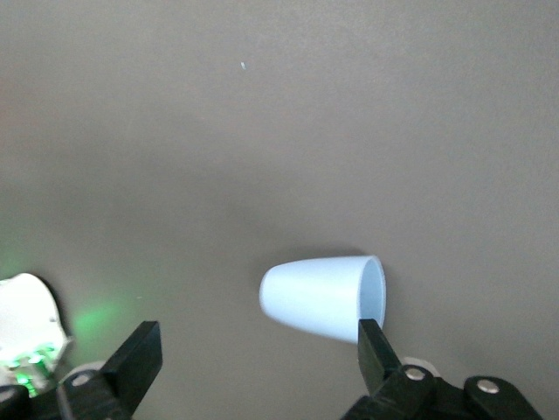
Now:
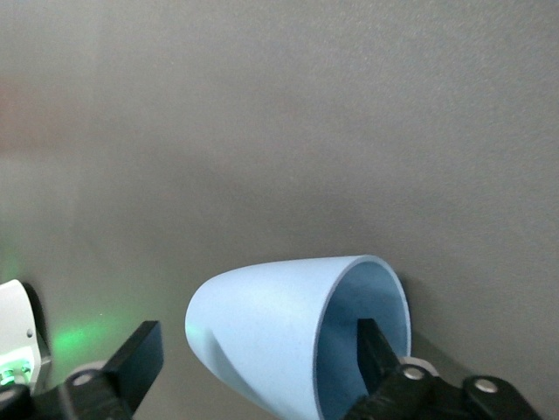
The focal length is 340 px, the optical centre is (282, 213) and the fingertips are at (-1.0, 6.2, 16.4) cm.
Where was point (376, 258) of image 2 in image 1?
[374, 258]
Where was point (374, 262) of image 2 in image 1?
[372, 261]
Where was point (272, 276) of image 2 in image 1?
[311, 272]
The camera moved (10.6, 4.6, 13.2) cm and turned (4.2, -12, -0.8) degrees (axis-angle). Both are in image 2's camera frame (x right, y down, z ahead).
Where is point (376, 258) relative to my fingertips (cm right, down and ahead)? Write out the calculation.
Match in image 1: (374, 258)
Lens distortion: small
Corrected for the turn = (374, 258) rotated by (-4.2, 12, 0.8) degrees = (457, 291)
Shift in x = 457 − 376 = 81 px
Pixels from centre = 457 − 282 = 175 px
Depth = (focal length × move right − pixels from centre × move ahead) ÷ shift = (340 × 10.6 − 175 × 13.2) ÷ 81 = (3604 − 2310) ÷ 81 = 1294 ÷ 81 = 16.0 cm
Right of the camera = (x − centre x) × depth ÷ focal length = (376 − 282) × 16.0 ÷ 340 = 4.4 cm
Down from the camera = (y − centre y) × depth ÷ focal length = (258 − 213) × 16.0 ÷ 340 = 2.1 cm
Offset = (right, down, depth) − fingertips = (4.4, 2.1, 16.0) − (-1.0, 6.2, 16.4) = (5.4, -4.1, -0.4) cm
Between the fingers? no
